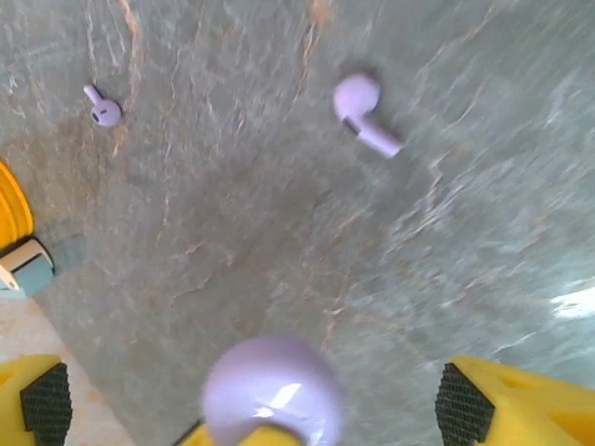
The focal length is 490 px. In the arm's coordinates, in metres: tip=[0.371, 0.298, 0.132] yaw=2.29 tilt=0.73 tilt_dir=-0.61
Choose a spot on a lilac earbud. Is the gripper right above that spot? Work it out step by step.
Lilac earbud: at (356, 98)
Where the gripper would land: (474, 150)
Offset right in the image ≈ -0.040 m
Offset up in the image ≈ 0.011 m
Image right, in the arm's axes = (cos(yaw), sin(yaw)) = (cos(2.29), sin(2.29)) = (-0.659, 0.752)
Image up, in the arm's axes = (-sin(yaw), cos(yaw)) = (-0.752, -0.659)
Move = offset right × image right + offset up × image up = -0.040 × (-0.659, 0.752) + 0.011 × (-0.752, -0.659) = (0.018, -0.037) m
New position = tip + move = (0.371, 0.298) + (0.018, -0.037) = (0.389, 0.261) m
Distance to move = √(0.018² + (-0.037)²) = 0.041 m
Lined up (within 0.02 m)? 0.041 ≥ 0.02, so no
